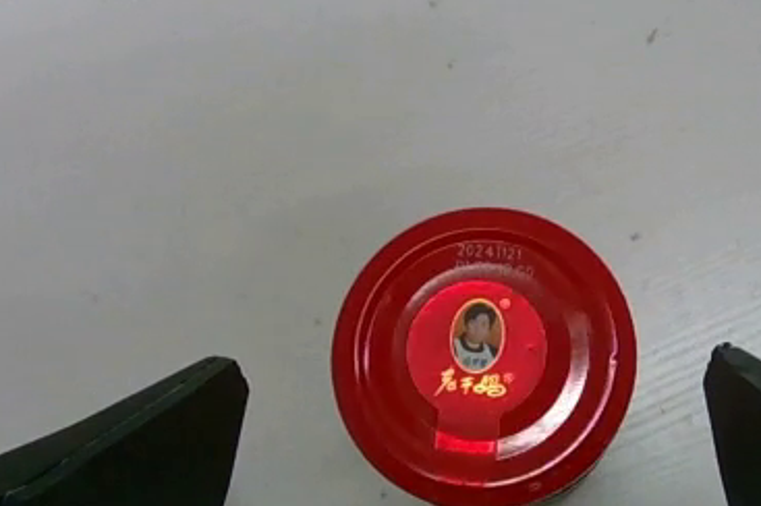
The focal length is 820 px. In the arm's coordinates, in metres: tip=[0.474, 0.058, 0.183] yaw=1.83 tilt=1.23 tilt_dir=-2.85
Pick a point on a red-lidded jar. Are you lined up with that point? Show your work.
Red-lidded jar: at (484, 334)
Where the gripper would land if lowered straight down: (486, 398)
Gap right in the picture ≈ -0.001 m
Gap up in the picture ≈ 0.014 m
Picture right, in the arm's axes = (cos(yaw), sin(yaw)) = (cos(1.83), sin(1.83)) = (-0.256, 0.967)
Picture up, in the arm's axes = (-sin(yaw), cos(yaw)) = (-0.967, -0.256)
Move = gap right · picture right + gap up · picture up = -0.001 · (-0.256, 0.967) + 0.014 · (-0.967, -0.256) = (-0.013, -0.005) m
Goal = tip + move = (0.474, 0.058) + (-0.013, -0.005) = (0.461, 0.053) m
Length of the move = √((-0.013)² + (-0.005)²) = 0.014 m
Lined up (within 0.02 m)? 0.014 < 0.02, so yes
